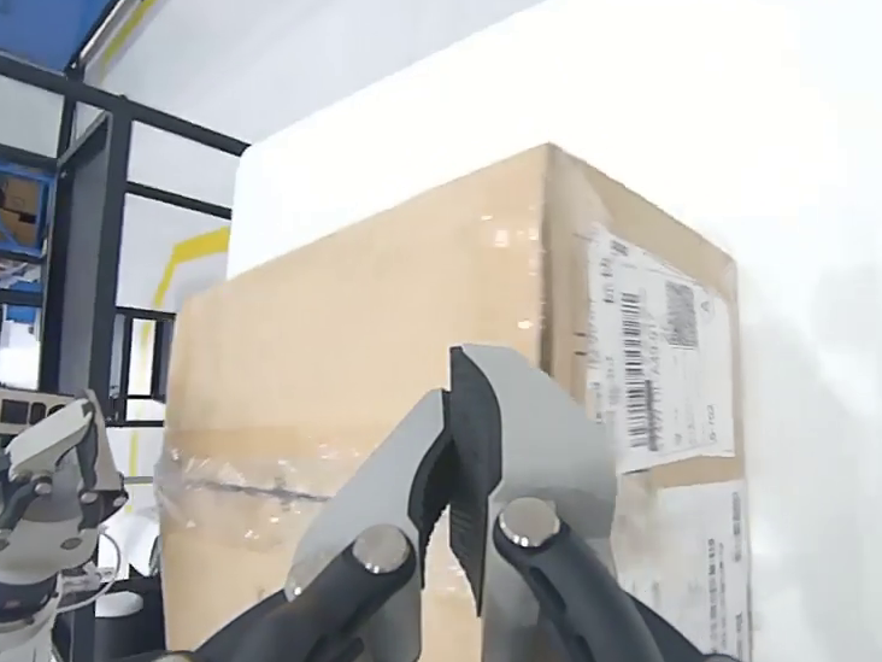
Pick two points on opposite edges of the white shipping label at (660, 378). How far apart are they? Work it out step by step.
Real size ~ 8.0 cm
Opposite edges: (657, 259), (663, 464)
Apparent size = sqrt((663 - 657)**2 + (464 - 259)**2) = 205 px
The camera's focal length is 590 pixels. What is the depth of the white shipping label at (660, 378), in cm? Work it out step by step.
Distance = focal length * real size / apparent size = 590 * 8.0 / 205 = 23.0 cm
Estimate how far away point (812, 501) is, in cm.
27.1
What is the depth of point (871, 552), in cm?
25.3
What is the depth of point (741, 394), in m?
0.29
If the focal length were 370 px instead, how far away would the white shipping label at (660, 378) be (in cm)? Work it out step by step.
Distance = focal length * real size / apparent size = 370 * 8.0 / 205 = 14.4 cm
